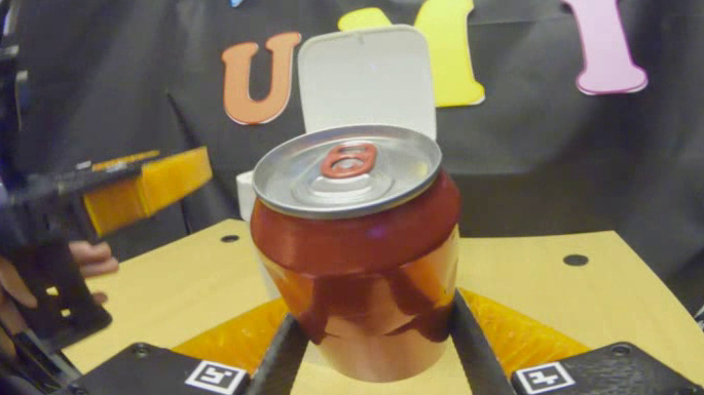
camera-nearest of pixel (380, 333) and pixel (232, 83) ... Pixel (380, 333).
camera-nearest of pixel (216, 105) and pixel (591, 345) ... Pixel (591, 345).
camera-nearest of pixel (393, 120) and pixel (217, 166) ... Pixel (393, 120).
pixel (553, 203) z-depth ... 0.662 m.
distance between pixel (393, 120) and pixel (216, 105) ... 0.823 m.
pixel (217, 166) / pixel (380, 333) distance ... 1.104 m.
